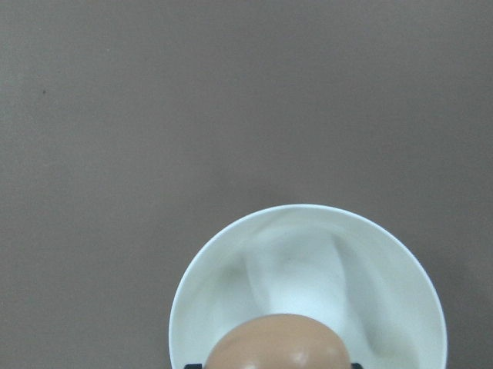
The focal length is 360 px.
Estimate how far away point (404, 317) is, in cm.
17.2
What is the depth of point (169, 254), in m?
0.211
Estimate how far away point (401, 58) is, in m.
0.205
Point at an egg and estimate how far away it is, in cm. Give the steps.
Position in the image: (278, 341)
Edge pixels: (219, 341), (342, 341)
Size in the image = 342 - 219 = 123 px
Real size ~ 5.2 cm
Distance = focal length * real size / size in the image = 360 * 5.2 / 123 = 15.2 cm
